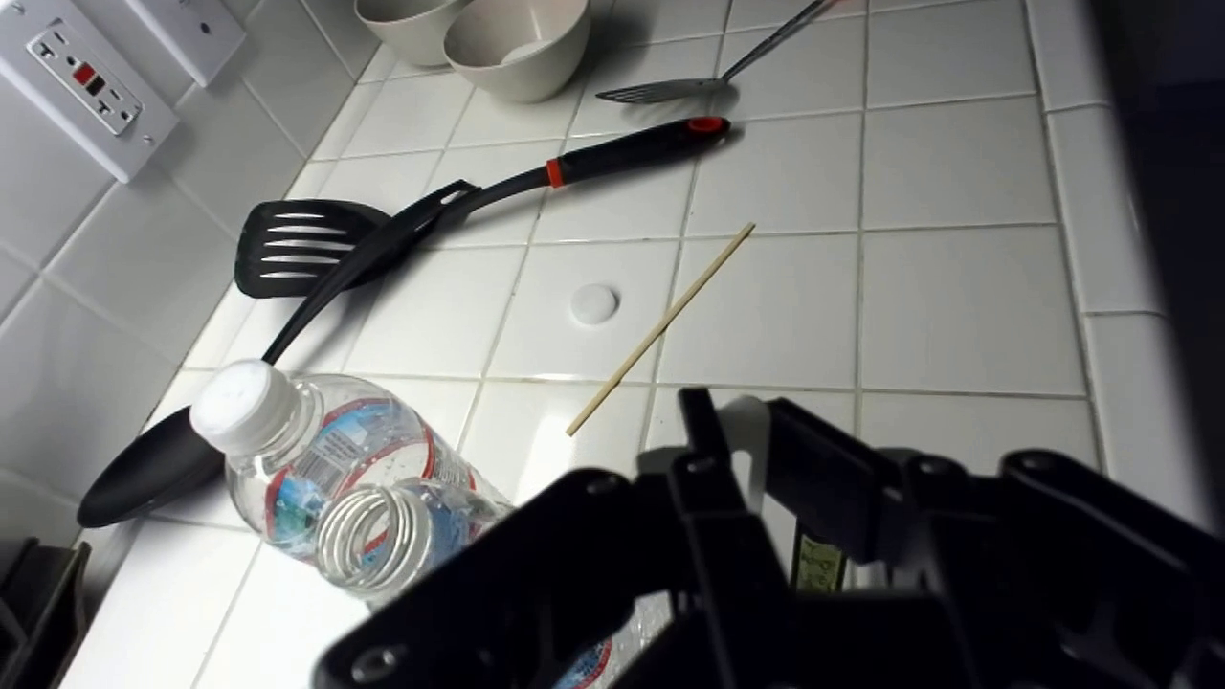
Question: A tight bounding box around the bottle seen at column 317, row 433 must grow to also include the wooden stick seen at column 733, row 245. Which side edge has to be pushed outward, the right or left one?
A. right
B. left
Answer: A.

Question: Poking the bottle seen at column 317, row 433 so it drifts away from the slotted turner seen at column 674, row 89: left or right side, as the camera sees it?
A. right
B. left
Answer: A.

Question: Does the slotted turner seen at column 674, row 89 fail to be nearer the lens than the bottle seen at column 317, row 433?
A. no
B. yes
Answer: B.

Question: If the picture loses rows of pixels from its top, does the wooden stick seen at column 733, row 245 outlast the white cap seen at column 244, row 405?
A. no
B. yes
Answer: A.

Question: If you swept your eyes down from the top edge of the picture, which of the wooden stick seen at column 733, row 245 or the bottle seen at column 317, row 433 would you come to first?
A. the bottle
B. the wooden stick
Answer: B.

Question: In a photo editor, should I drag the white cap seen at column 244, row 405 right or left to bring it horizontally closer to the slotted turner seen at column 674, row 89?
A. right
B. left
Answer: A.

